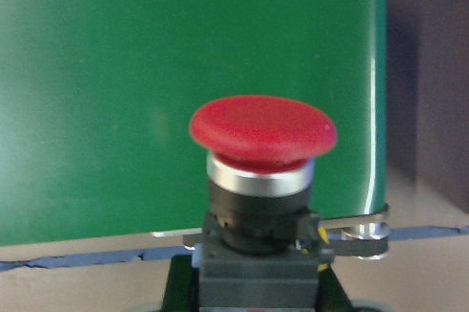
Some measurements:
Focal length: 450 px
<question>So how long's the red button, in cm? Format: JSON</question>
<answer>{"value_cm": 4.1}</answer>
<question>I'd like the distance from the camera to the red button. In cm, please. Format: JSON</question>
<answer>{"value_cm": 12.1}</answer>
